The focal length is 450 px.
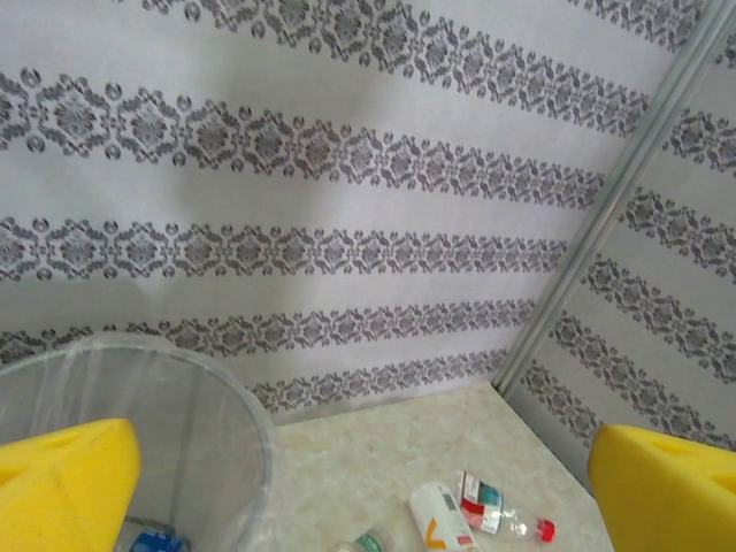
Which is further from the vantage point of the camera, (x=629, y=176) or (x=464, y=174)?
(x=629, y=176)

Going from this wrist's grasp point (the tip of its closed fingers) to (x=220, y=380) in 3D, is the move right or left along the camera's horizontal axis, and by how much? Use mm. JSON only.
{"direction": "left", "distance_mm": 139}

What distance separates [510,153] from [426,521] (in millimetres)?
545

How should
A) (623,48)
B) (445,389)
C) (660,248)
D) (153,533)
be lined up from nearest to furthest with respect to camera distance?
(153,533), (623,48), (660,248), (445,389)

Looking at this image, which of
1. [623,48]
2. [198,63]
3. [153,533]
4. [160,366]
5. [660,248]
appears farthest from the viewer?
[660,248]

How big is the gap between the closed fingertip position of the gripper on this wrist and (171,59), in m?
0.424

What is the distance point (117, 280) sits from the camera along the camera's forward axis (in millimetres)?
496

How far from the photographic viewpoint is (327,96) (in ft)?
1.610

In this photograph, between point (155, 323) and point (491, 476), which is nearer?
point (155, 323)

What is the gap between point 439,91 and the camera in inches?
21.69

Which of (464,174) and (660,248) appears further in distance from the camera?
(660,248)

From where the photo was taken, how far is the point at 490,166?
2.166 feet

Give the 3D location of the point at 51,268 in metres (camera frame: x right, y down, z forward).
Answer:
(-0.315, -0.011, 0.456)

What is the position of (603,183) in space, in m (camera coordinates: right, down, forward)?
(0.435, -0.172, 0.803)

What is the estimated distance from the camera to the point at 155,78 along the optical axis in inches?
16.02

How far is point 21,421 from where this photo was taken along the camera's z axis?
401mm

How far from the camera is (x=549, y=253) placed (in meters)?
0.850

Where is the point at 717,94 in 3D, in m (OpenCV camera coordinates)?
(0.540, -0.280, 0.678)

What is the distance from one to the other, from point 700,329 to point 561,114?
406 millimetres

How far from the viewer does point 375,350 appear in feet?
2.554

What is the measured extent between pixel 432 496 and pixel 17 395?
0.530 meters

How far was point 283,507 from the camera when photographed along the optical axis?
0.353 metres

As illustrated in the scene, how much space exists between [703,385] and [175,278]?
0.799m

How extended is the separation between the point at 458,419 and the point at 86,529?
88.9cm

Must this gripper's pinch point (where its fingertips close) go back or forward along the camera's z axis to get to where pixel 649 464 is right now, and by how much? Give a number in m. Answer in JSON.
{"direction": "back", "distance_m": 0.017}

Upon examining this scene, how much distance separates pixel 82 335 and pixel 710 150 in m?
0.913

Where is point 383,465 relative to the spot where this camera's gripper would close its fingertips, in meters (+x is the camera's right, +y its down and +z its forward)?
(0.038, 0.277, 0.663)
